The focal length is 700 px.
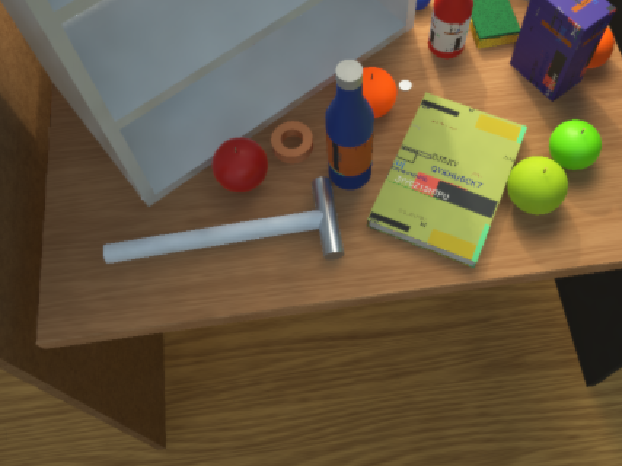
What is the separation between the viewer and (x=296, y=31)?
105.5cm

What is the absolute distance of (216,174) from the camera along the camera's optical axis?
36.42 inches

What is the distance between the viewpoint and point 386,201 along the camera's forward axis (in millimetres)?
925

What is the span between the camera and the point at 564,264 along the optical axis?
89.9cm

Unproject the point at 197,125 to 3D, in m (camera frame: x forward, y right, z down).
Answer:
(0.994, -0.162, -0.153)

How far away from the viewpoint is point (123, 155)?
84.1 centimetres

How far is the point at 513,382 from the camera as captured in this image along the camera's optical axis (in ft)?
5.64

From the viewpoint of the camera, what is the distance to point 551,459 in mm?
1645

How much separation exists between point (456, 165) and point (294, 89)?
260 mm

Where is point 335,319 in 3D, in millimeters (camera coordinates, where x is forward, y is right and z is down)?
(1807, 64, 220)

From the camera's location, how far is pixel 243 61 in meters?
1.04

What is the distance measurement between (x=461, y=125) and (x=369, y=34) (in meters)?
0.21

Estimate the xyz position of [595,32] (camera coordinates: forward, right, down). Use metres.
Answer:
(0.884, 0.370, -0.261)

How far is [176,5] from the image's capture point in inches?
33.55
